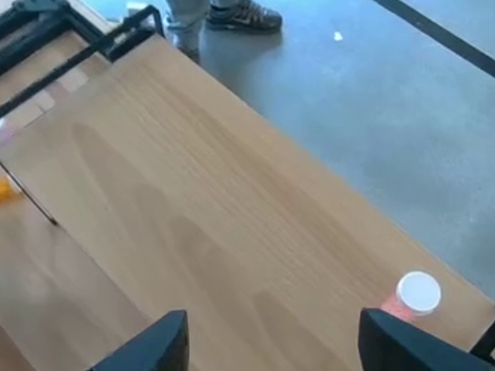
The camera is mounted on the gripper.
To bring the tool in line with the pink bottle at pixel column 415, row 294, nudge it right.
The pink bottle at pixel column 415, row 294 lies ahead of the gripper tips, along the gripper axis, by 167 millimeters.
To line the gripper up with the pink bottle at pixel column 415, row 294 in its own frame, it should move 101 millimeters to the right and 74 millimeters down.
